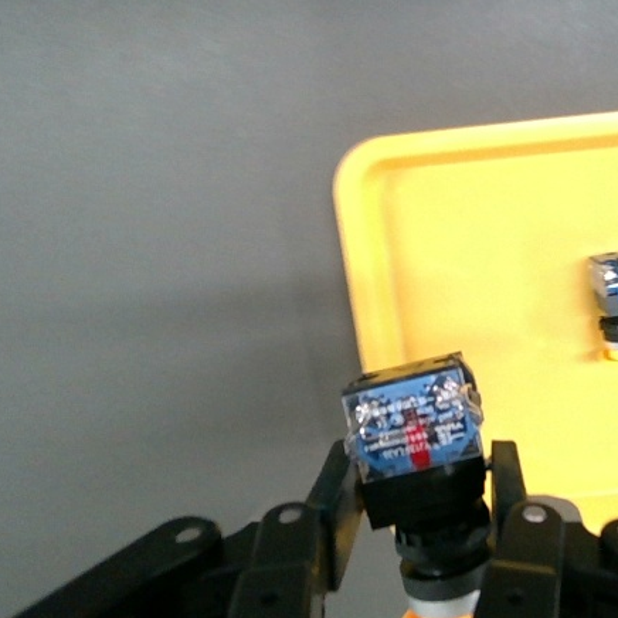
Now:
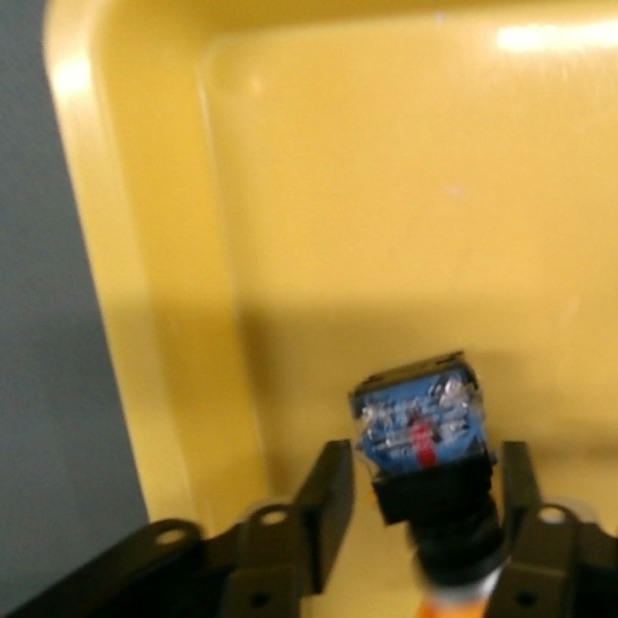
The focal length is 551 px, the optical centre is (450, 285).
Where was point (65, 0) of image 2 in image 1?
[343, 173]
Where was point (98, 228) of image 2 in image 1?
[349, 256]
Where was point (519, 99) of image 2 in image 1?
[510, 194]
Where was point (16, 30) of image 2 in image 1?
[295, 169]
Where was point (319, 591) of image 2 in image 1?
on the gripper
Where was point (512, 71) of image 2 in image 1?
[507, 183]
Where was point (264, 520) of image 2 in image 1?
on the gripper
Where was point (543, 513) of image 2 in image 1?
on the gripper
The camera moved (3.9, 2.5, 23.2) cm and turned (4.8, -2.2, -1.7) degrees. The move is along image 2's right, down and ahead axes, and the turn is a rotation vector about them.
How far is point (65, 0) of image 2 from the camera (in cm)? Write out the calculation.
Same point in image 1: (343, 173)
Lens distortion: small
With the camera's turn undone = (343, 173) rotated by (-4.8, 2.2, 1.7) degrees = (369, 218)
Shift in x = 369 - 65 = 304 px
Pixels from centre = 369 - 450 = -81 px
Depth = (focal length × move right - pixels from centre × move ahead) / shift = (551 × 3.9 - (-81) × 23.2) / 304 = (2148.9 - (-1879.2)) / 304 = 4028.1 / 304 = 13.3 cm
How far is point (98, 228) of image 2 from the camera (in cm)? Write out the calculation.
Same point in image 1: (349, 256)
Lens distortion: small
With the camera's turn undone = (349, 256) rotated by (-4.8, 2.2, 1.7) degrees = (371, 300)
Shift in x = 371 - 98 = 273 px
Pixels from centre = 371 - 450 = -79 px
Depth = (focal length × move right - pixels from centre × move ahead) / shift = (551 × 3.9 - (-79) × 23.2) / 273 = (2148.9 - (-1832.8)) / 273 = 3981.7 / 273 = 14.6 cm
